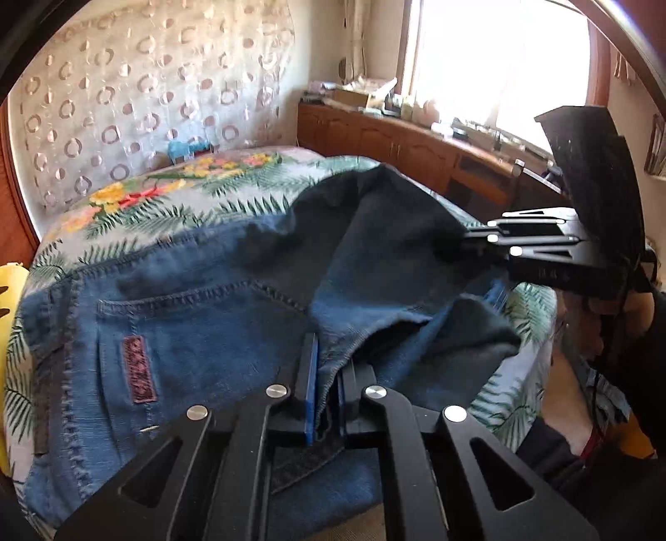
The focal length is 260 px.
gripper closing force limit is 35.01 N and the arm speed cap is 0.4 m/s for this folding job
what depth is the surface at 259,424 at The surface at 259,424 sits about 61 mm away.
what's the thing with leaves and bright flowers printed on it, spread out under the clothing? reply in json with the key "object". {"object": "bed cover"}
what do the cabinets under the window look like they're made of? they look like they're made of wood.
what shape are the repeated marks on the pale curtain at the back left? they're round, like rings or circles.
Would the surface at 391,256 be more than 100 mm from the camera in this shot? Yep
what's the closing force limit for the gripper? the gripper's closing force limit is 35.01 N.
